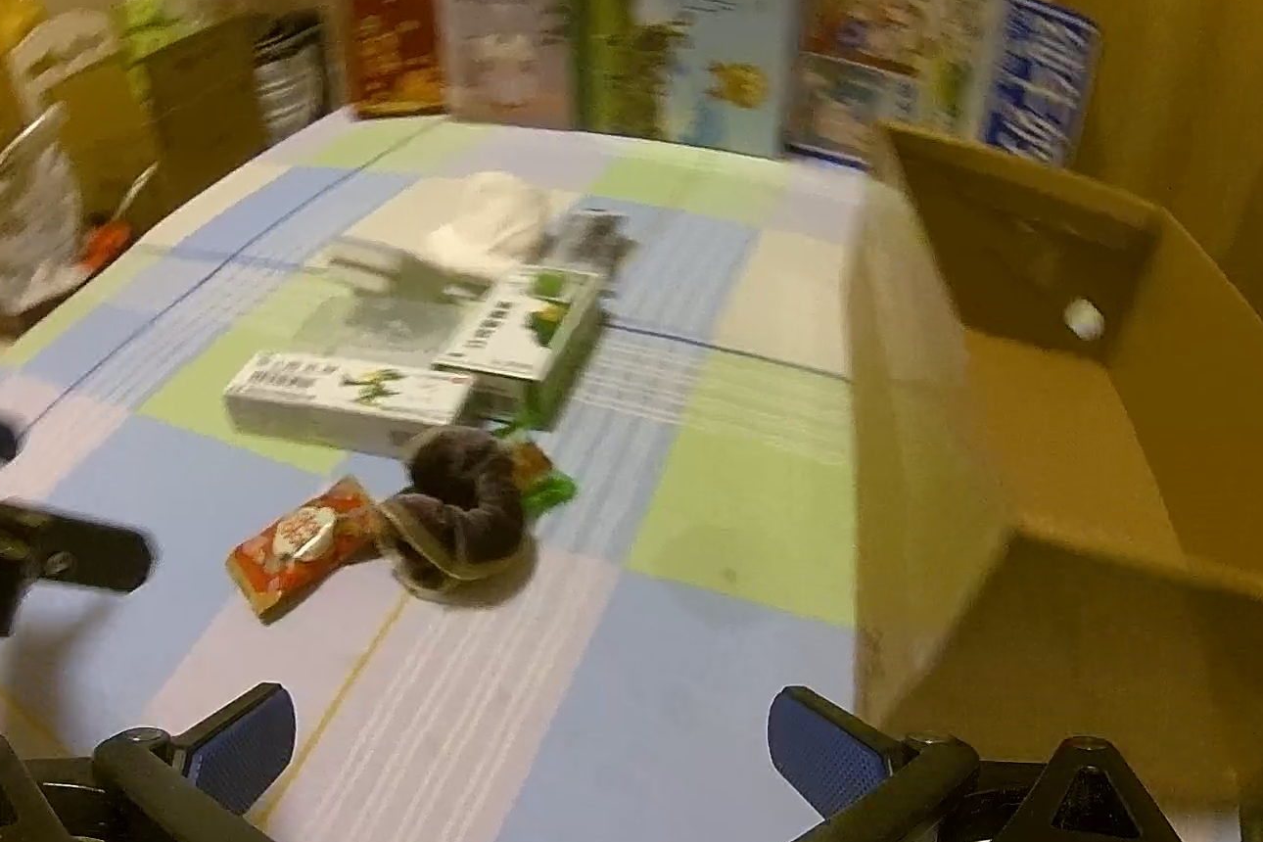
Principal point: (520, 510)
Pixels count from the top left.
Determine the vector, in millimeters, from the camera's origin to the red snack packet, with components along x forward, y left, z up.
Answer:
291, 93, -13
